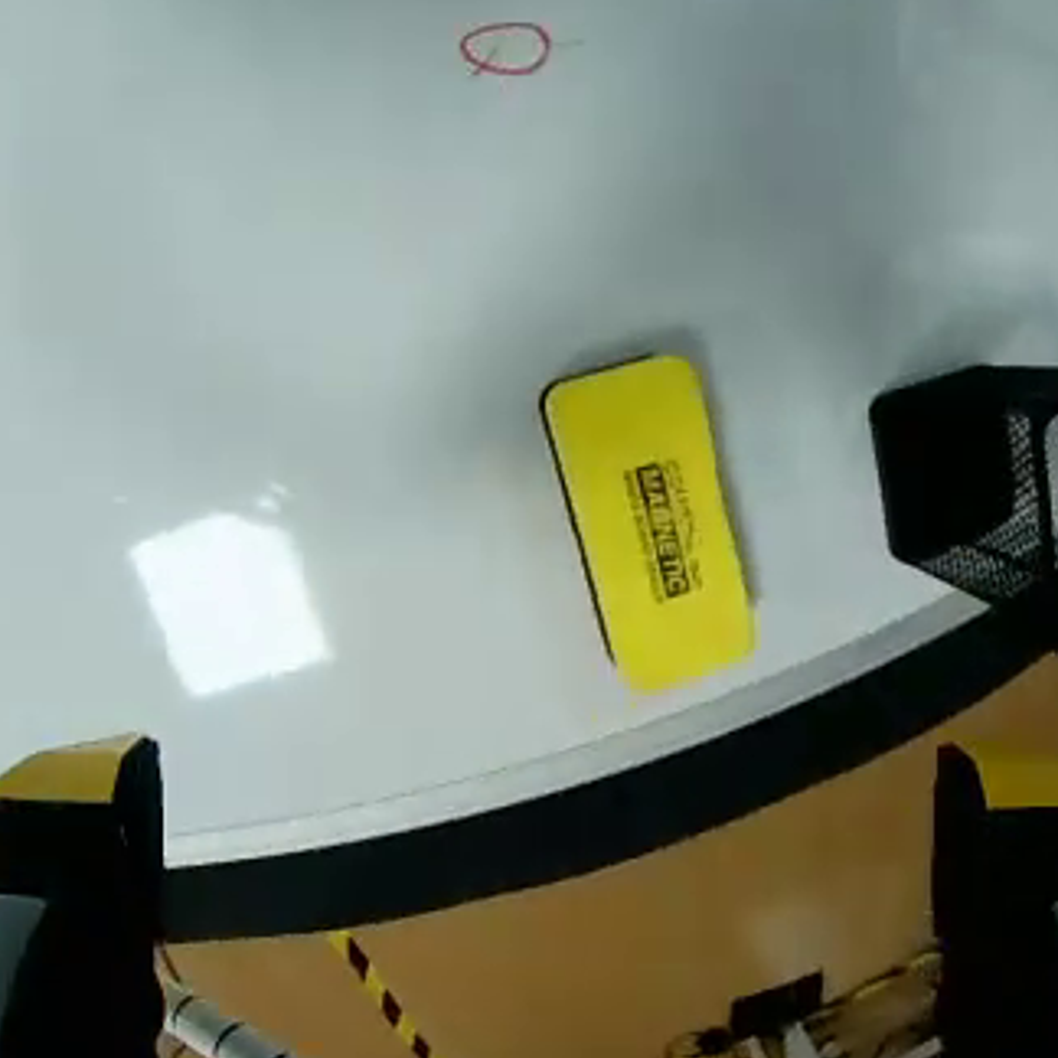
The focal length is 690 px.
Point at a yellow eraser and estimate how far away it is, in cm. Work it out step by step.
Position in the image: (631, 432)
Opposite edges: (578, 542), (724, 505)
Span in the image = √((724 - 578)² + (542 - 505)²) = 151 px
Actual span ≈ 4.9 cm
Distance = focal length × actual span / span in the image = 690 × 4.9 / 151 = 22.4 cm
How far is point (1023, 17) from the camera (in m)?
0.242
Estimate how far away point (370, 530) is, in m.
0.234
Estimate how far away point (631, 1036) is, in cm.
121.3
